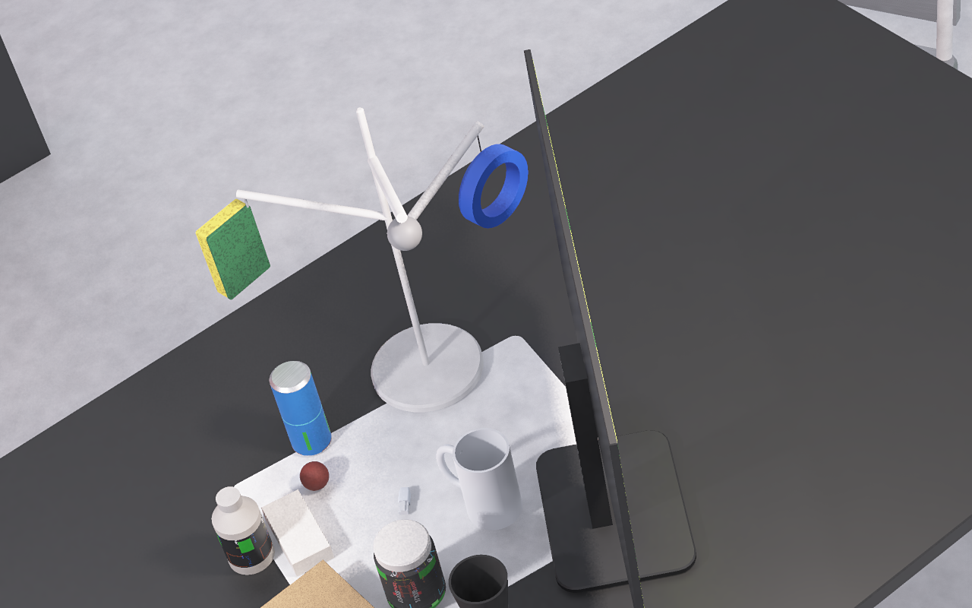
Prompt: Please compute the straight-line distance between the monitor located at (641, 455) and the jar located at (408, 565).
Response: approximately 0.35 meters

Prompt: How far back from the lens is the can located at (301, 408)?
Response: approximately 2.41 meters

Prompt: is the jar located at (408, 565) closer than 4.4 meters to the camera
Response: yes

Prompt: So how far away from us is the spot at pixel (426, 343) in this picture?
Response: approximately 2.57 meters

